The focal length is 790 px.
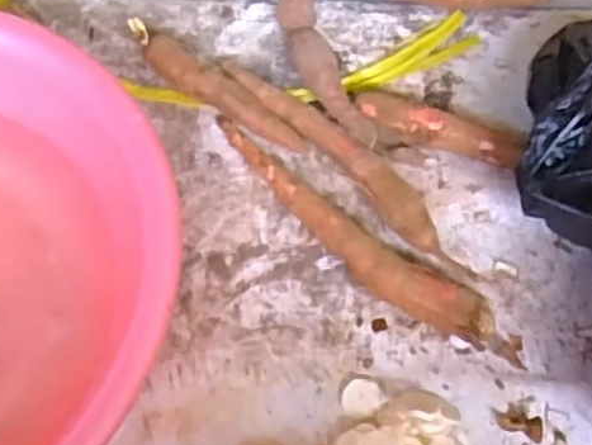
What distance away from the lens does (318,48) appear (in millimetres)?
680

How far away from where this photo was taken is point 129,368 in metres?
0.458

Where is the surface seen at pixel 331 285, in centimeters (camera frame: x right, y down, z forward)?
(2.7, 4.9, 61.1)

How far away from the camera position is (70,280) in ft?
1.914

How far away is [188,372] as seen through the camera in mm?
569

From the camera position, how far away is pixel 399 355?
0.579m

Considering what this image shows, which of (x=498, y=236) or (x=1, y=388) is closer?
(x=1, y=388)

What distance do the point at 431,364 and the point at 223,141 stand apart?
251mm

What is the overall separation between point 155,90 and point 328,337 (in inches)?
10.74

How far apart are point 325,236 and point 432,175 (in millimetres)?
116

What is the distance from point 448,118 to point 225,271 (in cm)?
22.2

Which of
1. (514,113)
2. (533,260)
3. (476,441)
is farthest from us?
(514,113)

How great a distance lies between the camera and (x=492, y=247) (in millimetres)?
627

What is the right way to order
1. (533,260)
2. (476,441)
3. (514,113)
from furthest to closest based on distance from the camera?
1. (514,113)
2. (533,260)
3. (476,441)

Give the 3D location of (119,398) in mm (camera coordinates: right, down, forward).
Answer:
(-99, 99, 448)

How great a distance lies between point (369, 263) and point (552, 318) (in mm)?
146

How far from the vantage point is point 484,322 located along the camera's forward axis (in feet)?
1.832

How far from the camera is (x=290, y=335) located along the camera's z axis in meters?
0.588

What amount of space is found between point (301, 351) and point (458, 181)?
0.656 ft

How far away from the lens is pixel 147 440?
1.799ft

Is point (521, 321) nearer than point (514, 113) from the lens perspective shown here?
Yes

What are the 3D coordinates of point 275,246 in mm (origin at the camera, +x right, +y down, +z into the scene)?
(-16, 19, 624)

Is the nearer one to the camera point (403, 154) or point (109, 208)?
point (109, 208)
